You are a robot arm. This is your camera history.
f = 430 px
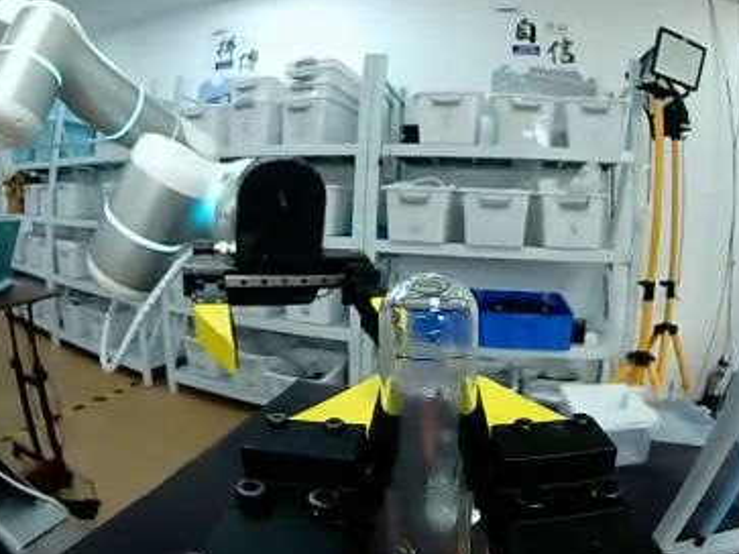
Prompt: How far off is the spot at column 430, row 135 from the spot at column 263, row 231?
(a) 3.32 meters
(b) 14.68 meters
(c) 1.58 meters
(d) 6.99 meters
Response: (c)

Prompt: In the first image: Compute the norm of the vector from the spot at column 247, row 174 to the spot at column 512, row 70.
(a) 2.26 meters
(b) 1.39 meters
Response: (a)

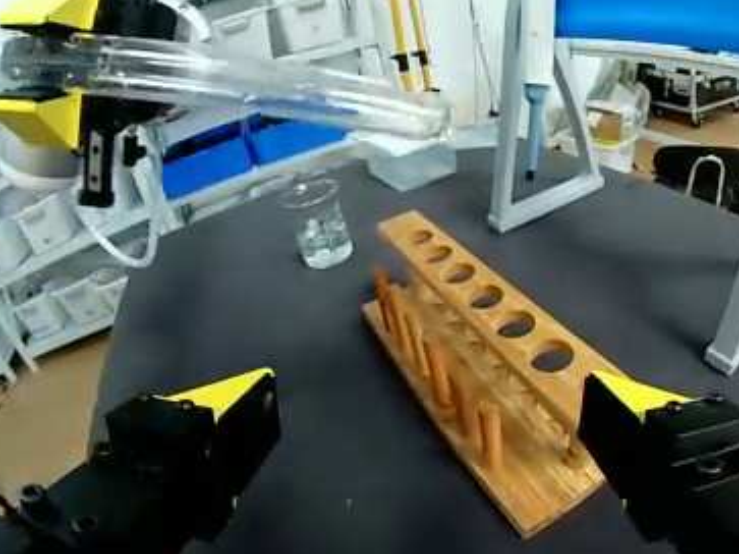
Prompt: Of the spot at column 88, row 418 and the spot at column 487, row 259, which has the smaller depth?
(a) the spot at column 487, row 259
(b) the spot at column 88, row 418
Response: (a)

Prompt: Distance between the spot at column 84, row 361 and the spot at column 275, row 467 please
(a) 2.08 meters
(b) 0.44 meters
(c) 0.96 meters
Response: (a)

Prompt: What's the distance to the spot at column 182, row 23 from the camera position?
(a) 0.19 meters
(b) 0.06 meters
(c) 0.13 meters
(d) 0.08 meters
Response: (a)

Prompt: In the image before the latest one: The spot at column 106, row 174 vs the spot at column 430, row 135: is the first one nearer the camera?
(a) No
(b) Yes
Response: (a)

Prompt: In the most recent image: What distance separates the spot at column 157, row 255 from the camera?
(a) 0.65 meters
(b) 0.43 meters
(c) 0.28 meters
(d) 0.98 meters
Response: (a)

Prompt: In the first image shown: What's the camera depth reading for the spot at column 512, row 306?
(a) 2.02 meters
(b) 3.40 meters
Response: (a)

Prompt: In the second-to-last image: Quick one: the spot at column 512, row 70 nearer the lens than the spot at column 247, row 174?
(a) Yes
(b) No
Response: (b)

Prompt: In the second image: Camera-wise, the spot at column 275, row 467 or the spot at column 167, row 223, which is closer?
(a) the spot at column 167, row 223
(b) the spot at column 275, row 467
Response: (b)

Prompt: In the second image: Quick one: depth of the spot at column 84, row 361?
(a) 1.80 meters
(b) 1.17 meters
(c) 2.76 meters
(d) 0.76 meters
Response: (a)

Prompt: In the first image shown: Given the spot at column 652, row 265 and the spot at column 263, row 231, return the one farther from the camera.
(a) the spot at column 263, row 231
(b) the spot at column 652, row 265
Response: (b)

